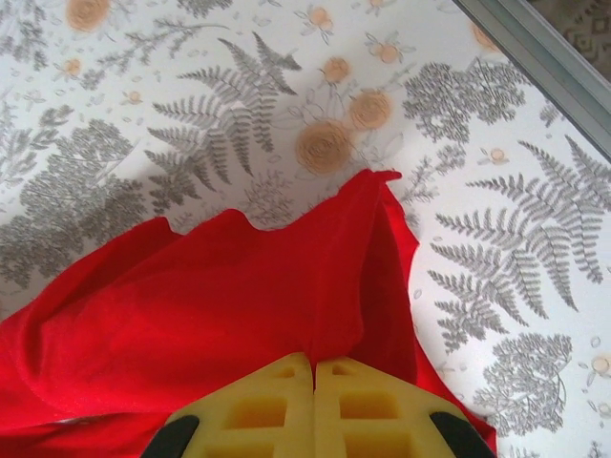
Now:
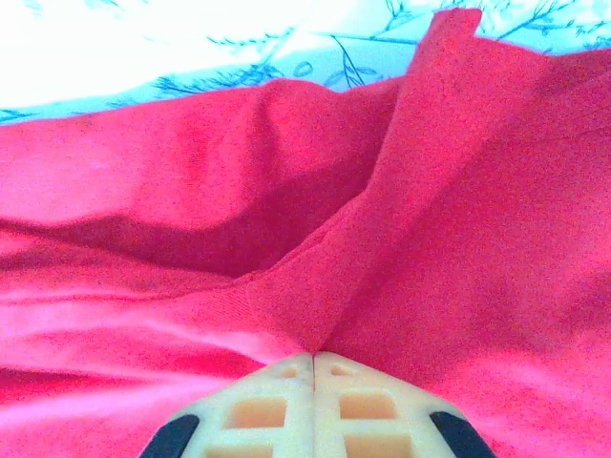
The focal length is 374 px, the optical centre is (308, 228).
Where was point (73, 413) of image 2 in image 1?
out of view
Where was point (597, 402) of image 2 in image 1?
hidden
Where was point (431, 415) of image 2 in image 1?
on the gripper
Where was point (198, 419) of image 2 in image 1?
on the gripper
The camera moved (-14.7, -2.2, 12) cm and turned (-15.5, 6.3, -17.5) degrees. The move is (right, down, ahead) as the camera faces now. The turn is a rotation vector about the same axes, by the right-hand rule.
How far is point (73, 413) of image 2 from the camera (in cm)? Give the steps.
In image 1: out of view, so can't triangulate
Depth: about 14.5 cm
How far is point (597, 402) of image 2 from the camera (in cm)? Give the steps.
In image 1: hidden, so can't triangulate
Depth: about 11.0 cm
